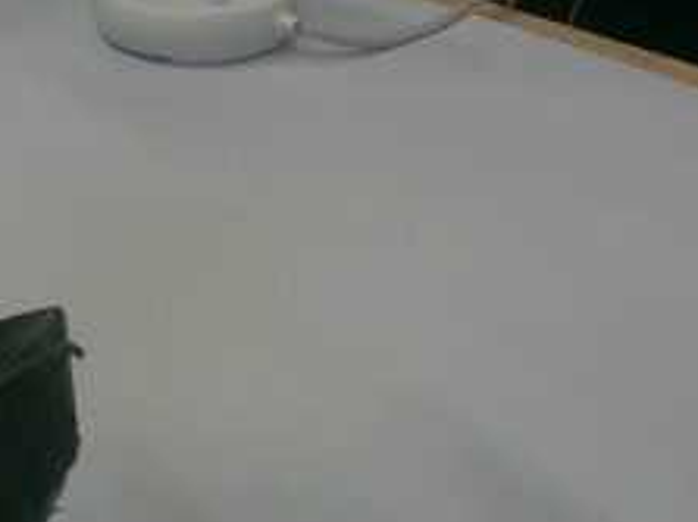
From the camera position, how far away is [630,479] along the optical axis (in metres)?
0.181

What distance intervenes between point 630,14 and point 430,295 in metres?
1.898

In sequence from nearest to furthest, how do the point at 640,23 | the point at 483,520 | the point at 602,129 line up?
the point at 483,520 < the point at 602,129 < the point at 640,23

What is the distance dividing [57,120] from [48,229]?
0.089 meters

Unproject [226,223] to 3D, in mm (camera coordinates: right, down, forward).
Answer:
(-47, -14, 261)

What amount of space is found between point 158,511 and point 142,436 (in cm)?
2.4

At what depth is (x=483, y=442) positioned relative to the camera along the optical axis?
0.187 metres

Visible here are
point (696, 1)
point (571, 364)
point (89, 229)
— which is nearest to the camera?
point (571, 364)

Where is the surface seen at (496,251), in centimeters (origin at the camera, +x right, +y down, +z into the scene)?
(5.5, -0.3, 26.0)

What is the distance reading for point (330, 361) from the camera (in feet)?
0.679

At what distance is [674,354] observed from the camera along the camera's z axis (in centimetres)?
22.2

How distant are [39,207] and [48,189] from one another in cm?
1.4

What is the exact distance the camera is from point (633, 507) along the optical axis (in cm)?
17.3

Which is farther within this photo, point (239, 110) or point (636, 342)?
point (239, 110)

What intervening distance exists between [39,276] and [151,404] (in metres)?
0.073

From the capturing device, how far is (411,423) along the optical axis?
0.190 m

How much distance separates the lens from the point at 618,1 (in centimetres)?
187.5

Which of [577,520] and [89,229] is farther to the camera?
[89,229]

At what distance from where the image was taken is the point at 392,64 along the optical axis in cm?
39.7

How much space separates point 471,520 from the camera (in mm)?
167

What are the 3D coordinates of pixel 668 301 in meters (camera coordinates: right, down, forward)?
(0.113, 0.015, 0.243)

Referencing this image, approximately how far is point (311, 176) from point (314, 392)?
0.122 meters

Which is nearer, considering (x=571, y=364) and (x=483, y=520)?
(x=483, y=520)
